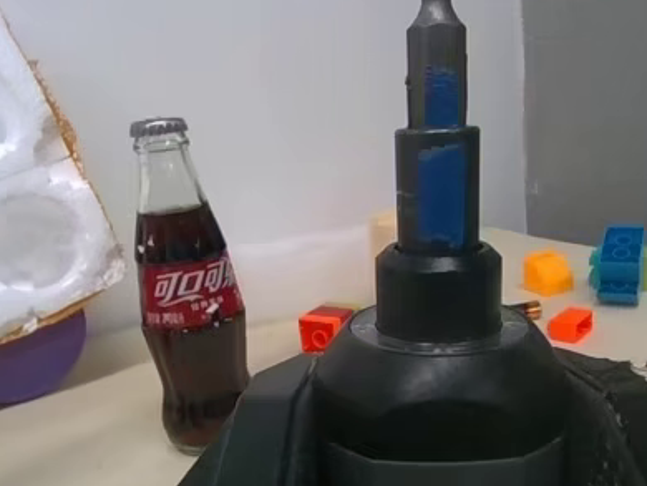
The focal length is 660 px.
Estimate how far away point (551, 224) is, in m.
0.840
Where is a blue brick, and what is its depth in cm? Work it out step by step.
Pixel: (622, 243)
Opposite edges: (601, 252), (642, 254)
Size in pixels = sqrt((642 - 601)^2 + (254 - 252)^2) = 41 px
True size ≈ 3.1 cm
Depth = focal length * true size / size in pixels = 660 * 3.1 / 41 = 49.9 cm
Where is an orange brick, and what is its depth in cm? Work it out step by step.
Pixel: (546, 269)
Opposite edges: (525, 273), (571, 273)
Size in pixels = 571 - 525 = 46 px
True size ≈ 3.9 cm
Depth = focal length * true size / size in pixels = 660 * 3.9 / 46 = 56.0 cm
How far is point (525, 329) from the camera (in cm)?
8.6
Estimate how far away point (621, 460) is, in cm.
6.9
